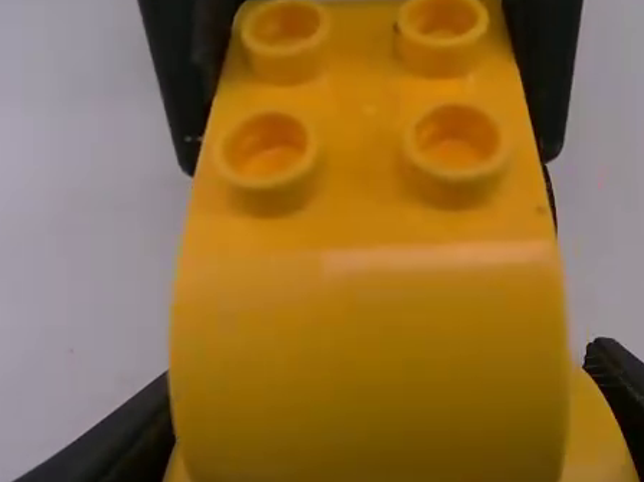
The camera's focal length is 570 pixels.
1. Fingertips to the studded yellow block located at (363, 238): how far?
55 mm
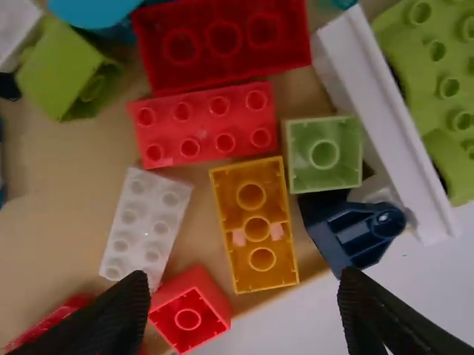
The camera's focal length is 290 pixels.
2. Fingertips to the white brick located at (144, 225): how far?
71 mm
